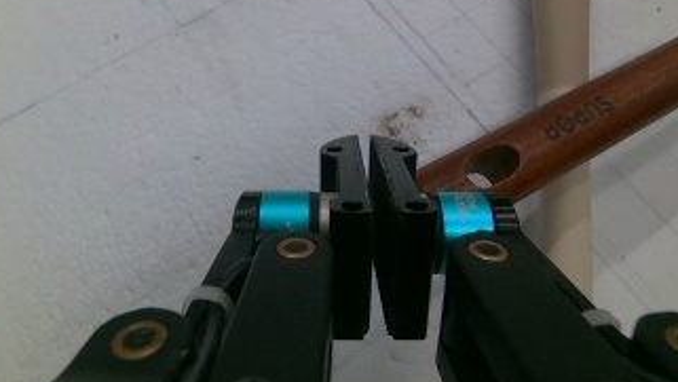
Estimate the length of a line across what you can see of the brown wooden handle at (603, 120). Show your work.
Real size ≈ 1.5 cm
Edge pixels: (586, 86), (615, 142)
Size in the image = sqrt((615 - 586)^2 + (142 - 86)^2) = 63 px
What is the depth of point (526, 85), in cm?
16.0
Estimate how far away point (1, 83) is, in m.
0.161
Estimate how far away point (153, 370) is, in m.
0.050
